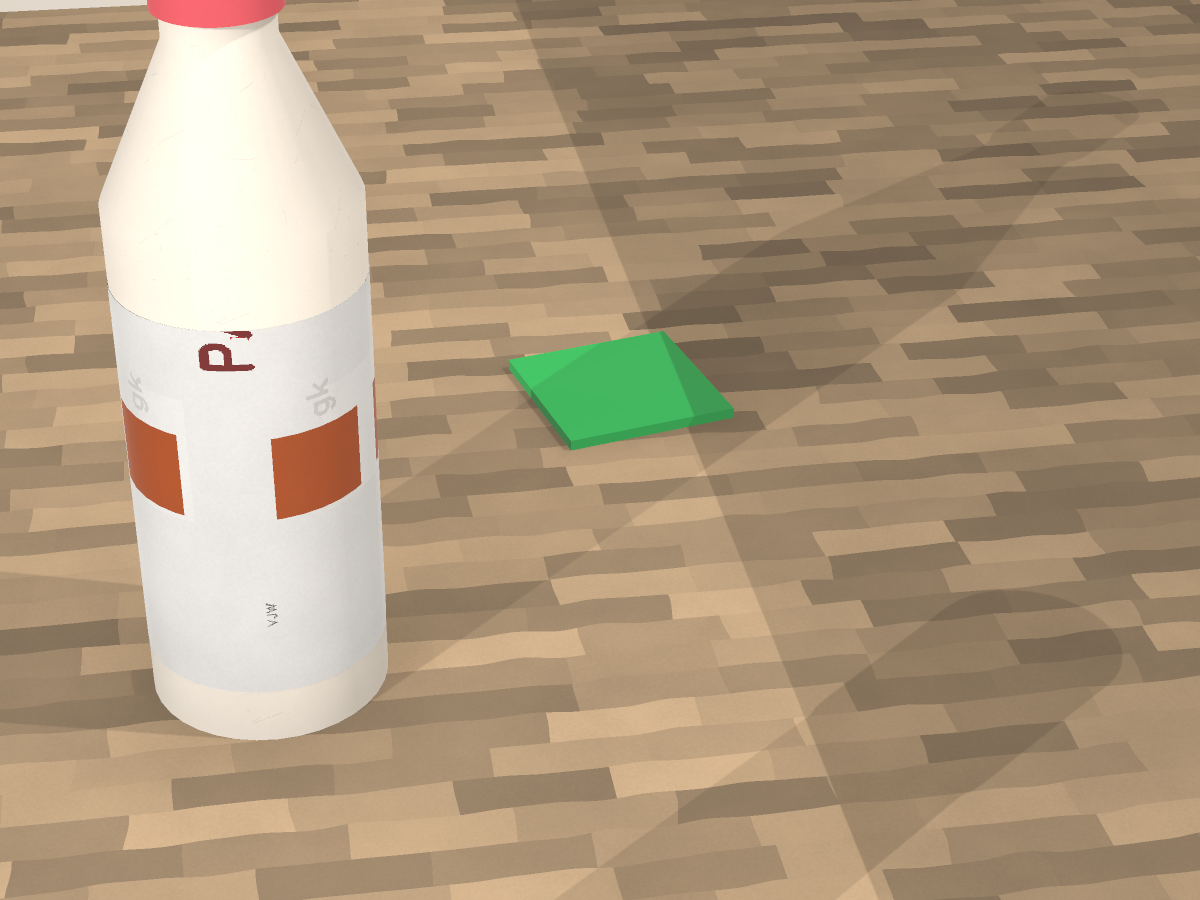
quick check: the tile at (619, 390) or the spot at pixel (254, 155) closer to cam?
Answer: the spot at pixel (254, 155)
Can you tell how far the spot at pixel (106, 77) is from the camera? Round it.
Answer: 37 inches
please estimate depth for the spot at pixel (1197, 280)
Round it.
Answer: 31 inches
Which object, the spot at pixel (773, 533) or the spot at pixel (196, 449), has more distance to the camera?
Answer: the spot at pixel (773, 533)
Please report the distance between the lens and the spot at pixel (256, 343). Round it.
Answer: 20 inches
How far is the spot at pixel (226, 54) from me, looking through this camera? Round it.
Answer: 19 inches
